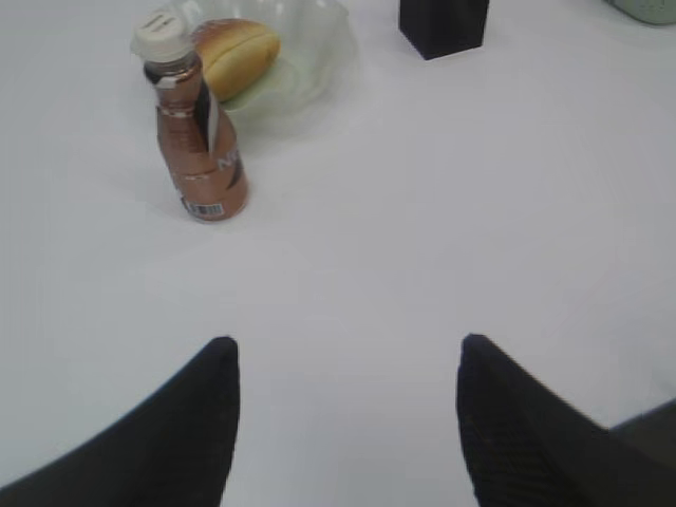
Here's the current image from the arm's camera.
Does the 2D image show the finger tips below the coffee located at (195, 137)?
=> yes
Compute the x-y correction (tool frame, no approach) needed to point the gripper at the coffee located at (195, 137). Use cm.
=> 10.3 cm to the left, 0.7 cm up
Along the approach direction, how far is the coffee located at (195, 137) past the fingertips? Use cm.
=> 26.1 cm
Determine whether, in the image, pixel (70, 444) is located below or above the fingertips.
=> below
